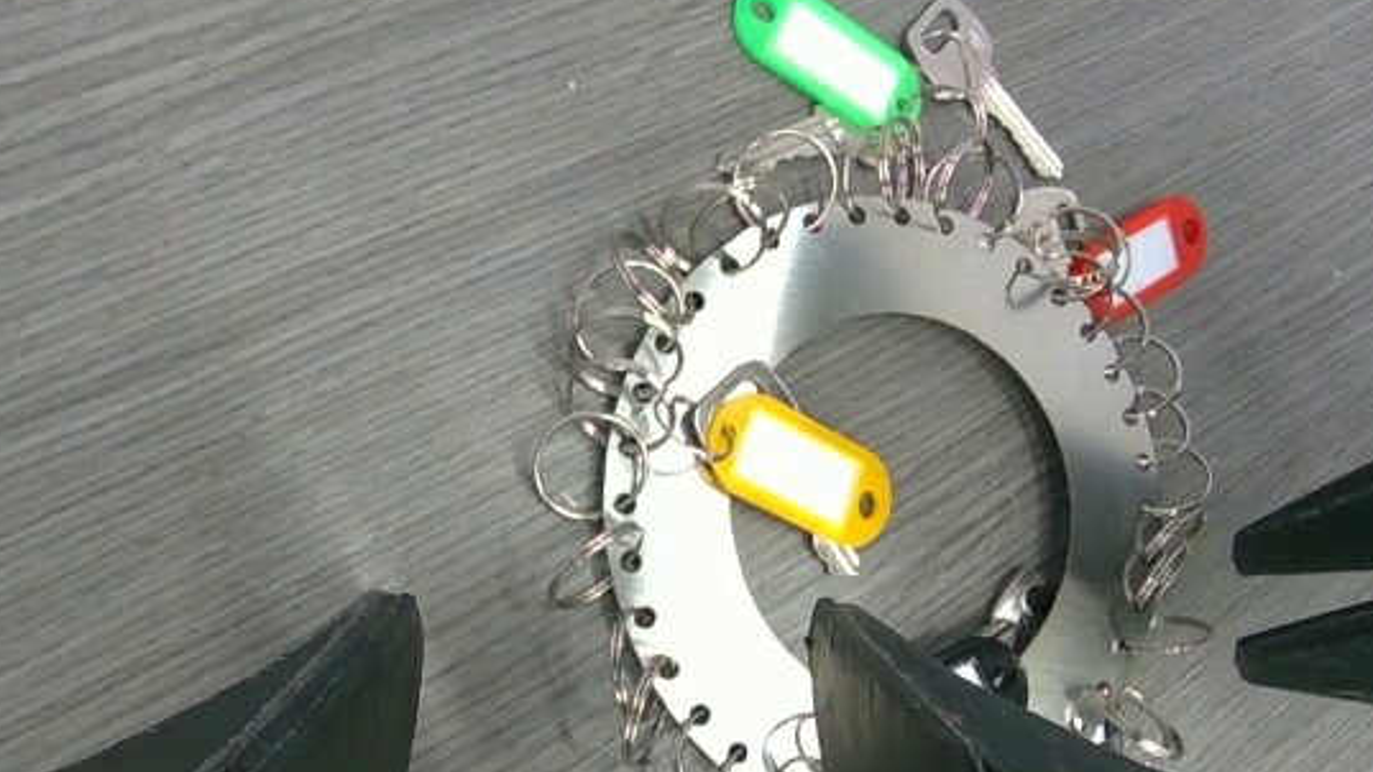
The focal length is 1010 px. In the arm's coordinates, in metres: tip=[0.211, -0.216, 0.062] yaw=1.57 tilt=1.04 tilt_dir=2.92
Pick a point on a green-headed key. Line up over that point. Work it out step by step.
Green-headed key: at (842, 65)
Going straight down, the gripper lands at: (532, 621)
Gap right in the picture ≈ 0.066 m
Gap up in the picture ≈ 0.122 m
Picture right, in the arm's axes = (cos(yaw), sin(yaw)) = (cos(1.57), sin(1.57)) = (0.001, 1.000)
Picture up, in the arm's axes = (-sin(yaw), cos(yaw)) = (-1.000, 0.001)
Move = gap right × picture right + gap up × picture up = 0.066 × (0.001, 1.000) + 0.122 × (-1.000, 0.001) = (-0.122, 0.066) m
New position = tip + move = (0.211, -0.216) + (-0.122, 0.066) = (0.089, -0.150) m
Length of the move = √((-0.122)² + 0.066²) = 0.139 m
Lined up to begin with (within 0.02 m)? 0.139 ≥ 0.02, so no
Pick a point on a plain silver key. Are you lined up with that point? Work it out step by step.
Plain silver key: at (944, 57)
Going straight down, the gripper lands at: (532, 621)
Gap right in the picture ≈ 0.097 m
Gap up in the picture ≈ 0.132 m
Picture right, in the arm's axes = (cos(yaw), sin(yaw)) = (cos(1.57), sin(1.57)) = (0.001, 1.000)
Picture up, in the arm's axes = (-sin(yaw), cos(yaw)) = (-1.000, 0.001)
Move = gap right × picture right + gap up × picture up = 0.097 × (0.001, 1.000) + 0.132 × (-1.000, 0.001) = (-0.132, 0.097) m
New position = tip + move = (0.211, -0.216) + (-0.132, 0.097) = (0.079, -0.119) m
Length of the move = √((-0.132)² + 0.097²) = 0.164 m
Lined up (within 0.02 m)? 0.164 ≥ 0.02, so no
